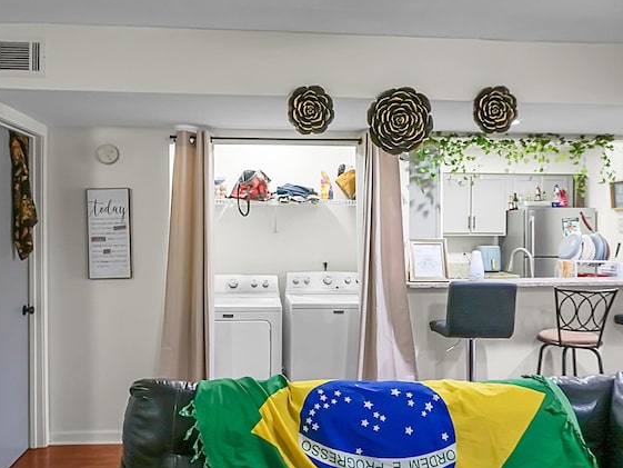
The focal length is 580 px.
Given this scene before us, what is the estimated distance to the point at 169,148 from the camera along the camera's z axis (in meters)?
3.85

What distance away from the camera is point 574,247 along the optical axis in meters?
4.56

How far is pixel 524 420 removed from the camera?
1.87 m

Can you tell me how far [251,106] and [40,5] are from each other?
114 centimetres

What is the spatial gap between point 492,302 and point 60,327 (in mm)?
2785

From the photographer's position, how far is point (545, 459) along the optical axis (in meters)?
1.80

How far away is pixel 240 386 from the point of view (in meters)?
1.92

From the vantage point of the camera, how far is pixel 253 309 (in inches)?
169

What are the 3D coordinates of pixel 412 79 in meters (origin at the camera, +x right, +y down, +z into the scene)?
(0.54, -0.82, 3.11)

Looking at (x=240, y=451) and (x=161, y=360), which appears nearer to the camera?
(x=240, y=451)

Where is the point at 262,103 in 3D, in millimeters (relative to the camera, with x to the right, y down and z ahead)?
(-268, -711, 3167)

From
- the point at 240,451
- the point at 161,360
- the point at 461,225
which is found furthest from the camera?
the point at 461,225

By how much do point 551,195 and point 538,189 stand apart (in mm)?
170

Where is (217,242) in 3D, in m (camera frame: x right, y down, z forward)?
(-0.83, 0.08, 5.05)

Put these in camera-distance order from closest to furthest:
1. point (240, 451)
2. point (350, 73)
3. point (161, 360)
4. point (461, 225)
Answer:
1. point (240, 451)
2. point (350, 73)
3. point (161, 360)
4. point (461, 225)

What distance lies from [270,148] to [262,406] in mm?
3507

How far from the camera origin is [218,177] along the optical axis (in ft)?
16.4

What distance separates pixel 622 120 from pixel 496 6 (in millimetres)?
1506

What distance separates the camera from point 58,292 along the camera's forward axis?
379 centimetres

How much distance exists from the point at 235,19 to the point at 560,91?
1.79 metres

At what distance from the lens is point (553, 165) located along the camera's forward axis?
664cm

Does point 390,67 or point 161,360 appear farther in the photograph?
point 161,360

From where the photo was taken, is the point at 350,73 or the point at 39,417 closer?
the point at 350,73
